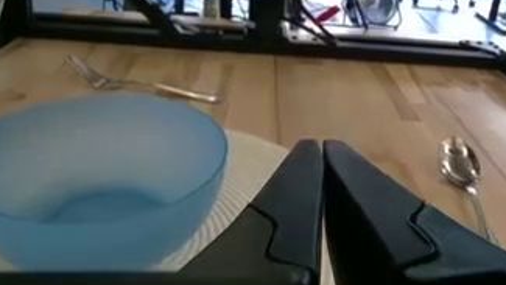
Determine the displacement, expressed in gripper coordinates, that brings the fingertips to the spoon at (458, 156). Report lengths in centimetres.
15.1 right, 17.4 down, 32.0 forward
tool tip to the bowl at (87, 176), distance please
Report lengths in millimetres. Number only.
332
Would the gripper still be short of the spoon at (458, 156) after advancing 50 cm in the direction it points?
Nope.
